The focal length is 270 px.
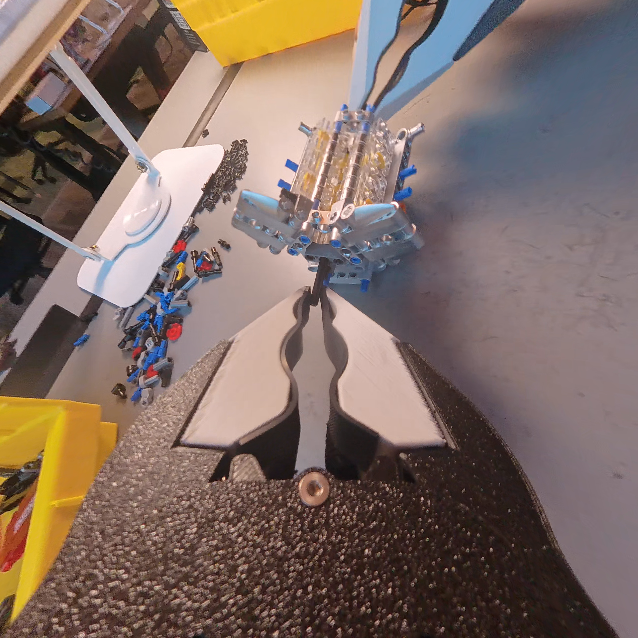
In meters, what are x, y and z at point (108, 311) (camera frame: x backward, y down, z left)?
(-0.305, -0.009, 0.239)

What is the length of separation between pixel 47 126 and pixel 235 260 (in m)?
1.851

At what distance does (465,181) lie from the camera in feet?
0.604

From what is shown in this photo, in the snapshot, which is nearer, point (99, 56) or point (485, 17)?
point (485, 17)

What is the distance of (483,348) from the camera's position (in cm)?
14.5

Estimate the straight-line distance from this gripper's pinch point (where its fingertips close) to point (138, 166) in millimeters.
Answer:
359

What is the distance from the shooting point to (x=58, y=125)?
132.7 cm

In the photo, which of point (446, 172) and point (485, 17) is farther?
point (446, 172)

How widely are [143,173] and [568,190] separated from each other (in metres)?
0.485

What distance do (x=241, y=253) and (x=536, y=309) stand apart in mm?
224

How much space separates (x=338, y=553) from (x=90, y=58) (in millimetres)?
2002

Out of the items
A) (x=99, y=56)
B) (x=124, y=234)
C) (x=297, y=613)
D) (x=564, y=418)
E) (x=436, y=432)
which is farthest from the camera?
(x=99, y=56)

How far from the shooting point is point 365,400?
0.075 meters

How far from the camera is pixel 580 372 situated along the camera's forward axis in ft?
0.413

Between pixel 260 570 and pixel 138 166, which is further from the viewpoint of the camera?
pixel 138 166

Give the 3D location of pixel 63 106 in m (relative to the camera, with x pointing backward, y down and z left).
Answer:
(-1.152, -0.916, 1.099)

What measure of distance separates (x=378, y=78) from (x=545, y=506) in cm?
35.0

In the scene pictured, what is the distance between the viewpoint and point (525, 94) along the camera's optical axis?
189 mm

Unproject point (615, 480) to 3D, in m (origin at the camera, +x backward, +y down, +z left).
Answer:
(-0.110, 0.066, -0.122)

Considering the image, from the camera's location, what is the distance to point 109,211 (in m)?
0.400

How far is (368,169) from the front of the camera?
0.145m

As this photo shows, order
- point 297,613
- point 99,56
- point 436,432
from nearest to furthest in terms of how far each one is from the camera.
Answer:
point 297,613 → point 436,432 → point 99,56

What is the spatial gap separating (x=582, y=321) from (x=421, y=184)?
132 mm

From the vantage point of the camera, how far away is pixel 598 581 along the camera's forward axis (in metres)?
0.102

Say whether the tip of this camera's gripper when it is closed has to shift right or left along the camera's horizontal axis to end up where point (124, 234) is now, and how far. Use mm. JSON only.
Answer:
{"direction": "left", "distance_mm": 246}

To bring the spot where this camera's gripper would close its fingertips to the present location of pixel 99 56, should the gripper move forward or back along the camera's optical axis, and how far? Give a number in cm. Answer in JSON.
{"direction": "forward", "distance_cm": 104.1}

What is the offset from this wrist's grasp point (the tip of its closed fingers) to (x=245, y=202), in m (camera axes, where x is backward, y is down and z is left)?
(0.034, -0.037, 0.033)
